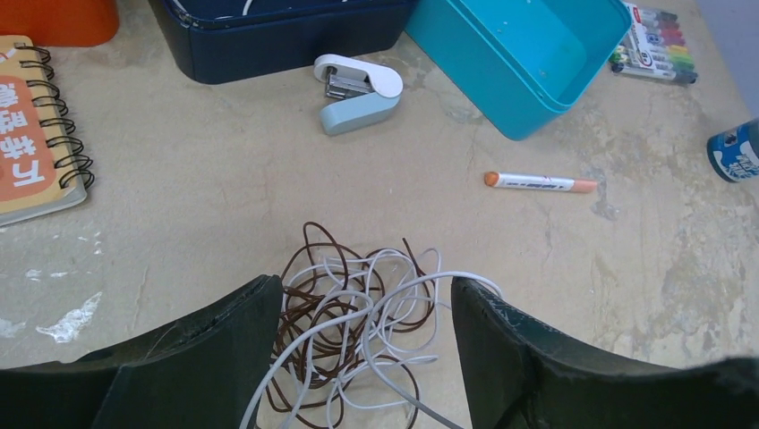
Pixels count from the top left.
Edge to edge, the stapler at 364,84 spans 0.058 m.
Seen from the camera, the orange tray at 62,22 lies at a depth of 0.224 m.
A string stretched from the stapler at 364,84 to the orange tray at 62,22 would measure 0.187 m.
